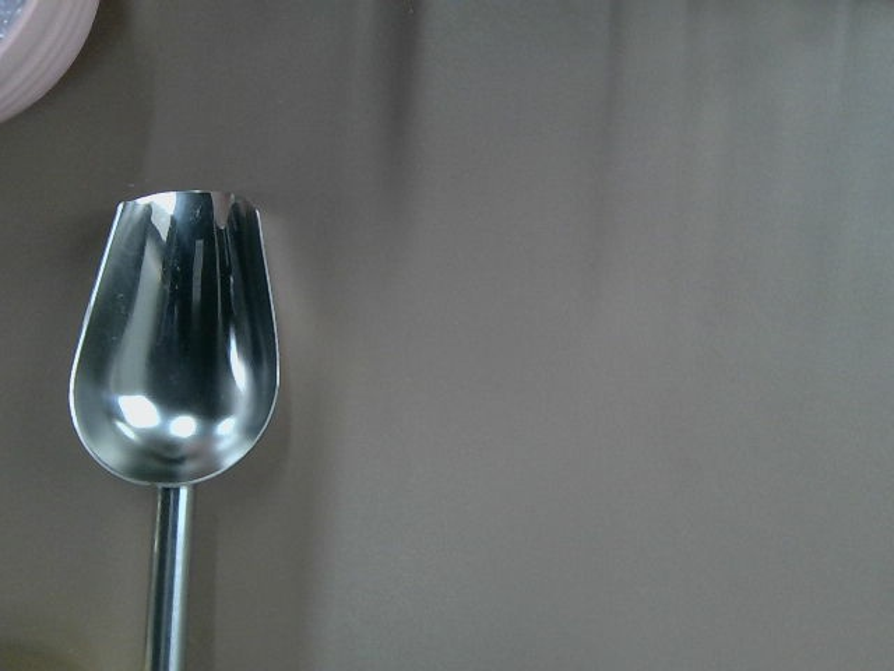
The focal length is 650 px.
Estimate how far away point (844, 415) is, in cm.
36.2
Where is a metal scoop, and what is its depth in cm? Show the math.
Position in the image: (175, 373)
Opposite edges: (70, 402), (251, 447)
Size in pixels = sqrt((251 - 70)^2 + (447 - 402)^2) = 187 px
Real size ≈ 8.7 cm
Distance = focal length * real size / size in pixels = 650 * 8.7 / 187 = 30.2 cm
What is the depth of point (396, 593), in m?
0.358
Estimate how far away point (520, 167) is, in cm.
34.8
